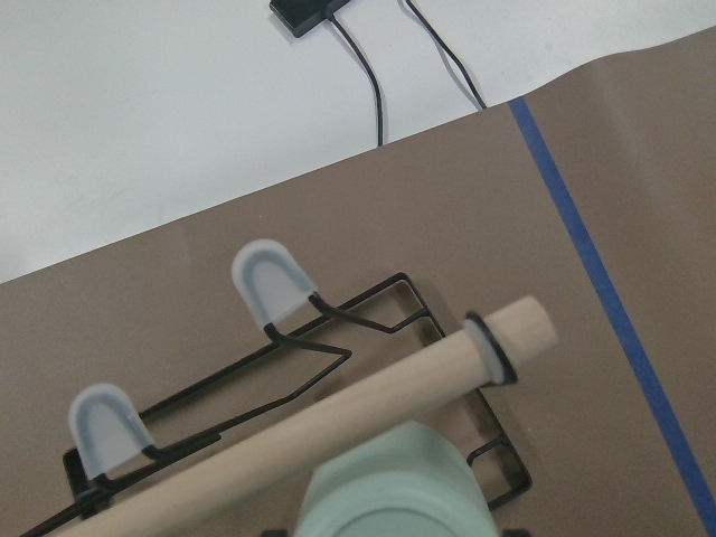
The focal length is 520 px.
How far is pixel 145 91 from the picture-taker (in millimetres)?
503

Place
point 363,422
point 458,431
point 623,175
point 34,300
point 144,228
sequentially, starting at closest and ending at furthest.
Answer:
point 363,422 < point 458,431 < point 623,175 < point 34,300 < point 144,228

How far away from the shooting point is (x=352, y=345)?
31.0 centimetres

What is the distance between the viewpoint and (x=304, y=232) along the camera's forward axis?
0.334 m

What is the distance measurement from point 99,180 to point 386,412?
1.494 feet

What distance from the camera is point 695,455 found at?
271mm

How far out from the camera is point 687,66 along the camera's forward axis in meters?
0.320

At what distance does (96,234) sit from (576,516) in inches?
17.18

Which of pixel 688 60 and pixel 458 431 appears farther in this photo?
pixel 688 60

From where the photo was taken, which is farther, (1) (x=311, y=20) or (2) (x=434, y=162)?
(1) (x=311, y=20)

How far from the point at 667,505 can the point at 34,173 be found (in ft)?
1.862

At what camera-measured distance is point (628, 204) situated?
1.006 feet

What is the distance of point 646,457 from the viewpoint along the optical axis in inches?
10.80

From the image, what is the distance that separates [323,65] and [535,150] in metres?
0.242

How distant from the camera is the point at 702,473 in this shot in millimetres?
269

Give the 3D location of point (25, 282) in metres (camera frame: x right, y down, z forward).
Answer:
(-0.227, 0.008, 0.354)

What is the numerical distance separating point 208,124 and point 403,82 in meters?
0.183

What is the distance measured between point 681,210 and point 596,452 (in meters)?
0.147

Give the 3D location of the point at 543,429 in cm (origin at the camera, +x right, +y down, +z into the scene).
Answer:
(10.2, 8.7, 28.5)

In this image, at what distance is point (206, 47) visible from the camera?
50.5 cm

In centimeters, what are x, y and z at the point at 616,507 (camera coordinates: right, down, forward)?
(13.5, 12.4, 27.1)

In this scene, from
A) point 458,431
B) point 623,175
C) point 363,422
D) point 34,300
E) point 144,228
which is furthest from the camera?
point 144,228

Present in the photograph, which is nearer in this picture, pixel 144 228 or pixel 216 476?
pixel 216 476
